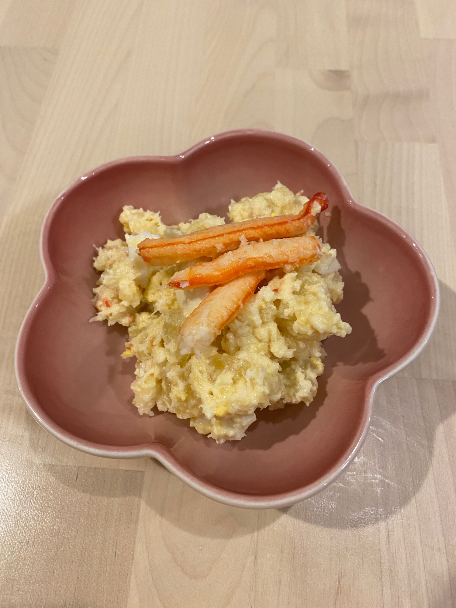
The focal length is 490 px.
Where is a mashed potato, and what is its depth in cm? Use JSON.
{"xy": [244, 343], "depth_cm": 16.8}
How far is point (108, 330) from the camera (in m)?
0.203
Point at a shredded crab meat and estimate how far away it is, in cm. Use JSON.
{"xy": [229, 236], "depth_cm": 17.4}
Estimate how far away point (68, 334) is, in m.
0.191
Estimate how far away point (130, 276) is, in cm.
19.0
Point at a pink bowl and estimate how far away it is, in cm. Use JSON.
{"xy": [276, 439], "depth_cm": 18.5}
